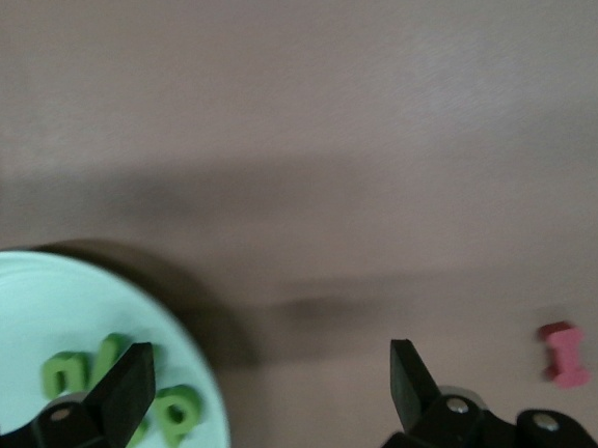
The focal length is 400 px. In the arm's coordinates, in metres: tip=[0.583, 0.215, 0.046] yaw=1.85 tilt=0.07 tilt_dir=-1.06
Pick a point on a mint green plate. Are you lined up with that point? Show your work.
Mint green plate: pixel (34, 305)
Where the gripper would land: (284, 298)
Error right in the picture: about -0.138 m
Error up in the picture: about -0.004 m
Picture right, in the arm's axes = (cos(yaw), sin(yaw)) = (cos(1.85), sin(1.85)) = (-0.276, 0.961)
Picture up, in the arm's axes = (-sin(yaw), cos(yaw)) = (-0.961, -0.276)
Move = error right * picture right + error up * picture up = -0.138 * (-0.276, 0.961) + (-0.004) * (-0.961, -0.276) = (0.042, -0.132) m
New position = tip + move = (0.583, 0.215) + (0.042, -0.132) = (0.625, 0.083) m
Distance to move = sqrt(0.042^2 + (-0.132)^2) = 0.139 m
Lined up (within 0.02 m)? 0.139 >= 0.02, so no
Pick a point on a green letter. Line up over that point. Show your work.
Green letter: pixel (178, 406)
Where the gripper would land: (284, 298)
Error right in the picture: about -0.060 m
Error up in the picture: about -0.060 m
Picture right, in the arm's axes = (cos(yaw), sin(yaw)) = (cos(1.85), sin(1.85)) = (-0.276, 0.961)
Picture up, in the arm's axes = (-sin(yaw), cos(yaw)) = (-0.961, -0.276)
Move = error right * picture right + error up * picture up = -0.060 * (-0.276, 0.961) + (-0.060) * (-0.961, -0.276) = (0.074, -0.041) m
New position = tip + move = (0.583, 0.215) + (0.074, -0.041) = (0.657, 0.174) m
Distance to move = sqrt(0.074^2 + (-0.041)^2) = 0.085 m
Lined up before the move (within 0.02 m)? 0.085 >= 0.02, so no
